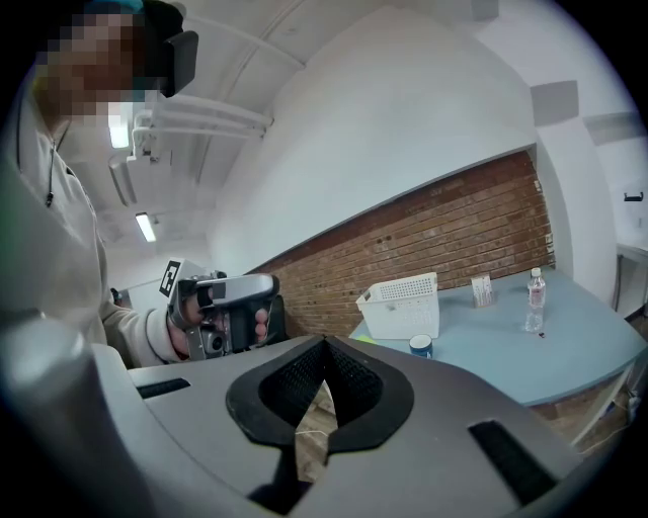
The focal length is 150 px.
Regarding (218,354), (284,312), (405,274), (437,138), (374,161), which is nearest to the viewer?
(218,354)

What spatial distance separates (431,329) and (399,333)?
0.460ft

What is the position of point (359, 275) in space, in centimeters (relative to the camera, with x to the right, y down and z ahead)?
(30.6, 10.9, 122.7)

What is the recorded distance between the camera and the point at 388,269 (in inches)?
41.82

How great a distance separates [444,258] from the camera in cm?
80.4

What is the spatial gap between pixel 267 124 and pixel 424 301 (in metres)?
2.104

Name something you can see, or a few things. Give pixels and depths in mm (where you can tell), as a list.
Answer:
- pale blue table (552, 354)
- white perforated plastic basket (400, 303): 559 mm

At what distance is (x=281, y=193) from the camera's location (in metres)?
1.409

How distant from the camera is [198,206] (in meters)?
2.643

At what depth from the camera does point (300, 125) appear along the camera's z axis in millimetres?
1089

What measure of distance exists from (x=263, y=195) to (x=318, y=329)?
1.679 m

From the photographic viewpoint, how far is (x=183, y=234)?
335.0cm

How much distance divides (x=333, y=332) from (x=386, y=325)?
3.560ft

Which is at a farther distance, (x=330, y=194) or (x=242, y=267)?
(x=242, y=267)

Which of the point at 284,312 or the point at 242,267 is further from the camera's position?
the point at 242,267

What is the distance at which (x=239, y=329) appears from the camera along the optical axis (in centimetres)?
18.8

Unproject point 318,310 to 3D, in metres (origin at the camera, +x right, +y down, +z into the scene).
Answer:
(-0.044, 0.529, 1.655)

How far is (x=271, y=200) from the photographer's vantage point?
5.011 feet
